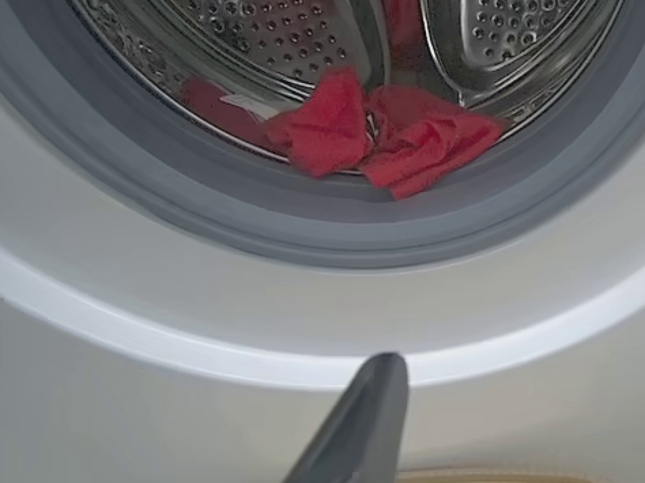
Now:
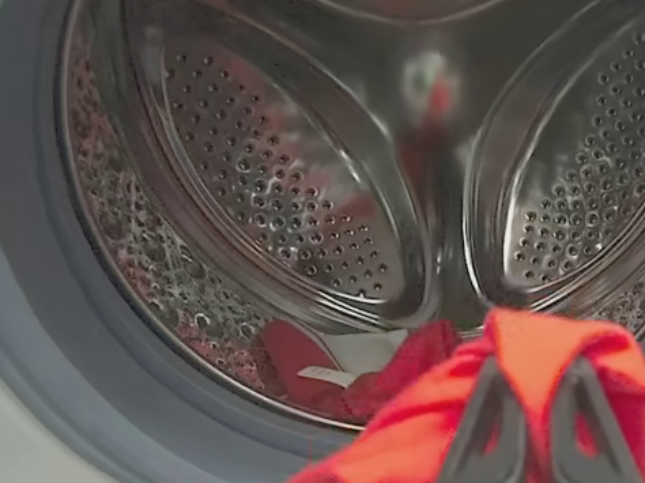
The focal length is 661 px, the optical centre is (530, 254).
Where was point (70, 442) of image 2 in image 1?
[76, 158]
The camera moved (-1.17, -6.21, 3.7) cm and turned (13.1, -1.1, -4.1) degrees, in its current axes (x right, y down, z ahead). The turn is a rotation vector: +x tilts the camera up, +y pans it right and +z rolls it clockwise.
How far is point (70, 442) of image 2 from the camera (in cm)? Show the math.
Same point in image 1: (76, 158)
Lens distortion: too large to triangulate
Depth by eye ≈ 24.5 cm
